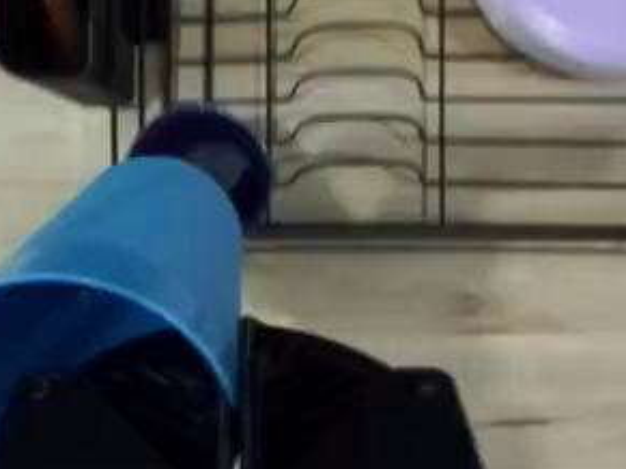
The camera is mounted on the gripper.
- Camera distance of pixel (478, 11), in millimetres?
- The camera is 530 millimetres from pixel (478, 11).
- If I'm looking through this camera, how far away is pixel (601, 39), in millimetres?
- 467 millimetres or so.
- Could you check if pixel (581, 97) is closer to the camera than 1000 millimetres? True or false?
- True
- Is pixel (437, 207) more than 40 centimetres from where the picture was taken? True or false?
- True
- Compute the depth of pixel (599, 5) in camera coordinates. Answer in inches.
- 18.7 inches, roughly.
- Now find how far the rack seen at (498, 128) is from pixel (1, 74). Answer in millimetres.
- Estimated: 329 millimetres.
